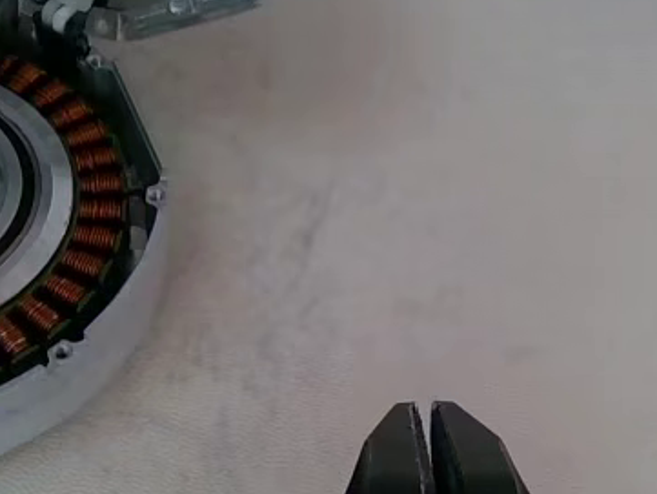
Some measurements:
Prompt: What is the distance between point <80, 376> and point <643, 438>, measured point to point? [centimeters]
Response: 11.0 cm

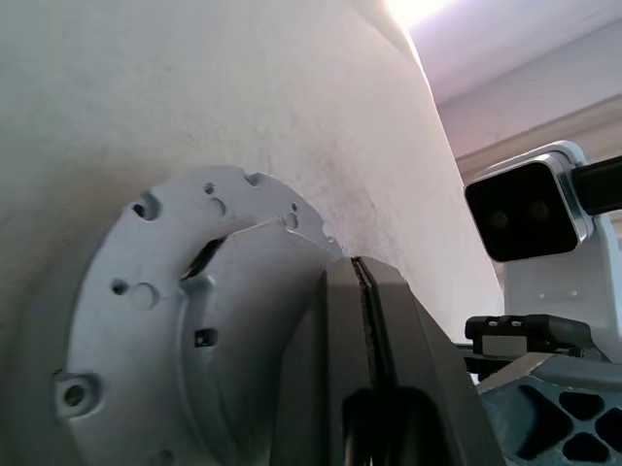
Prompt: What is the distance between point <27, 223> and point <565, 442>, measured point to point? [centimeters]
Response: 13.5 cm

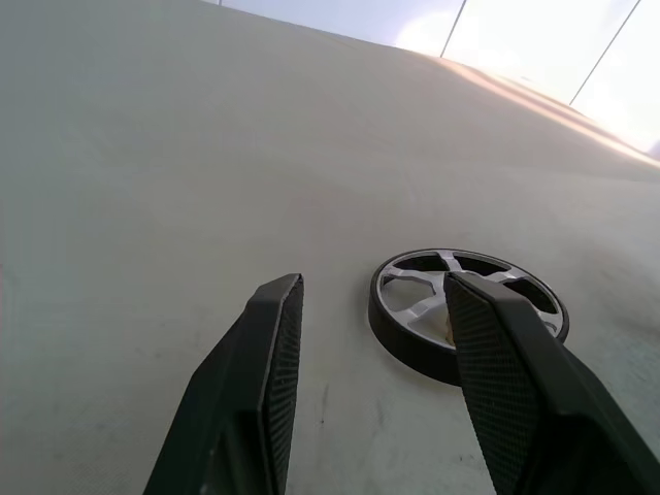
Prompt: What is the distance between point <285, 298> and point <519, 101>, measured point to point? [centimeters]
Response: 89.4 cm

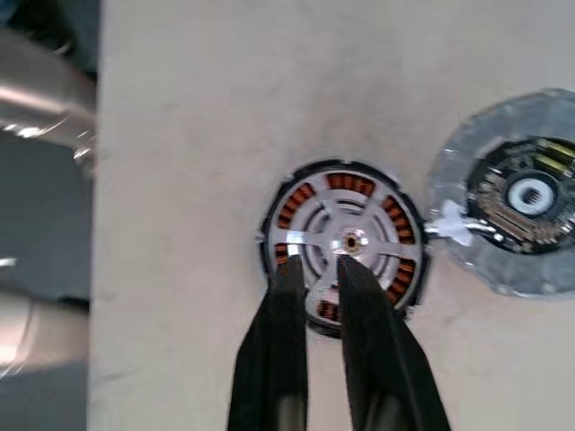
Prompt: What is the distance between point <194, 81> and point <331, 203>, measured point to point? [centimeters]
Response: 10.9 cm

